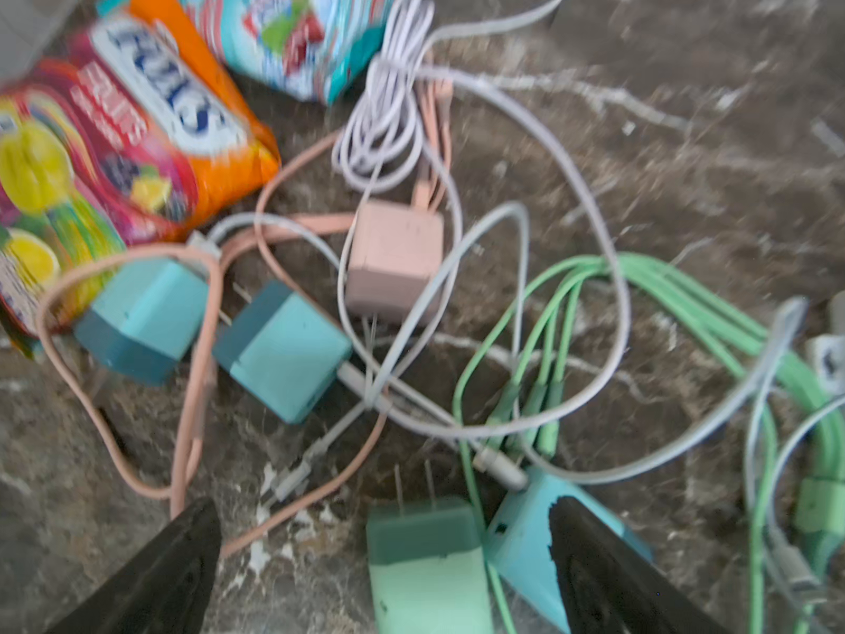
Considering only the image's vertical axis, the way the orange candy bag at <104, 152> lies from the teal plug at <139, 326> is up.
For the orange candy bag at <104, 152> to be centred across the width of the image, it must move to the right.
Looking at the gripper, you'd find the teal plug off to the left in this shot.
